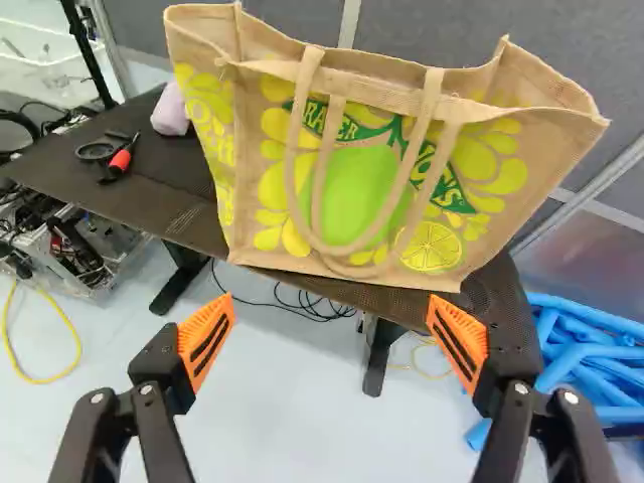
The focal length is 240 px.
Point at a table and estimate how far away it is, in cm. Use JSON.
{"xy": [152, 186], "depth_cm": 50.2}
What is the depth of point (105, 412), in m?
0.097
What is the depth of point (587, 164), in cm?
71.7
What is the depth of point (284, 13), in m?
0.688
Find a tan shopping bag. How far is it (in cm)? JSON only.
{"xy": [357, 186], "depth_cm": 38.5}
